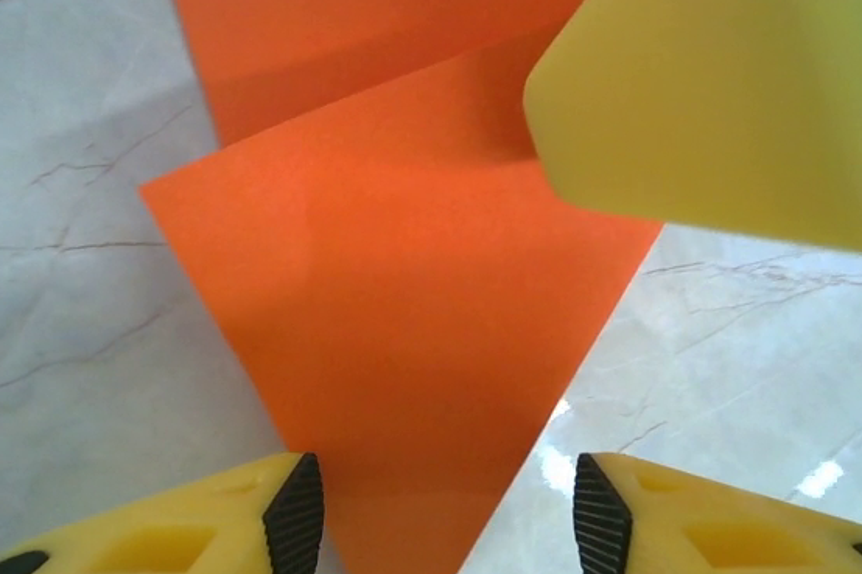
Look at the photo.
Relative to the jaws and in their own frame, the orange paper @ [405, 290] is one centimetre left, two centimetres up and three centimetres forward.
